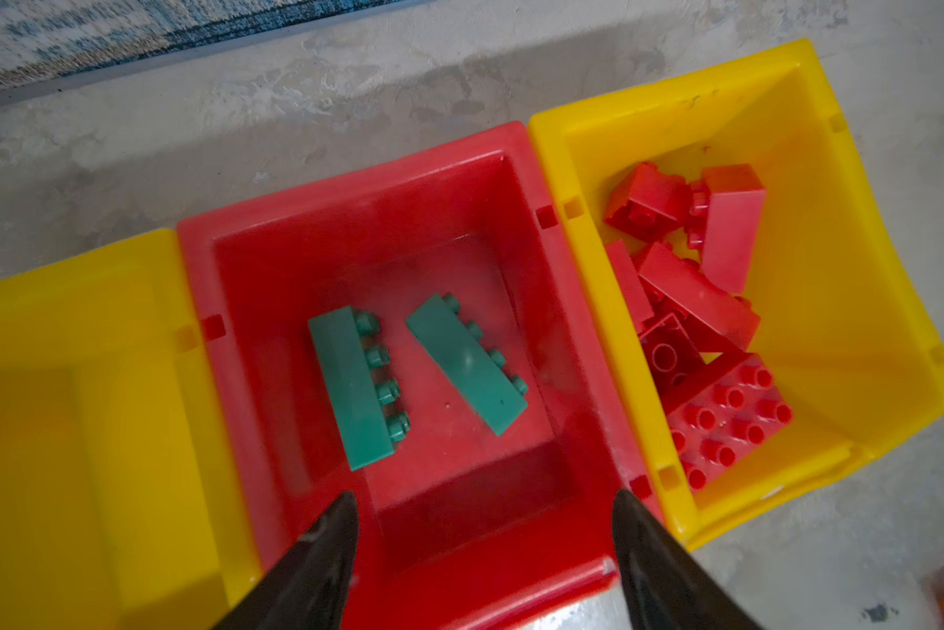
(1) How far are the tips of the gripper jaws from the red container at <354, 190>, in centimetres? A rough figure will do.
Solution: 10 cm
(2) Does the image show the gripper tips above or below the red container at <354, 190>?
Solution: below
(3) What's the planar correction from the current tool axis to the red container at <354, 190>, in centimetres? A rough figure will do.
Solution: 4 cm left and 7 cm up
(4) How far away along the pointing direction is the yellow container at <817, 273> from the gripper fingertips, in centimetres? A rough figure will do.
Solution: 8 cm
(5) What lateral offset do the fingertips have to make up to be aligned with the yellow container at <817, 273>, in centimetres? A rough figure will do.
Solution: 15 cm right
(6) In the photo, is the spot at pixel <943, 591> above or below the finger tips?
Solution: below
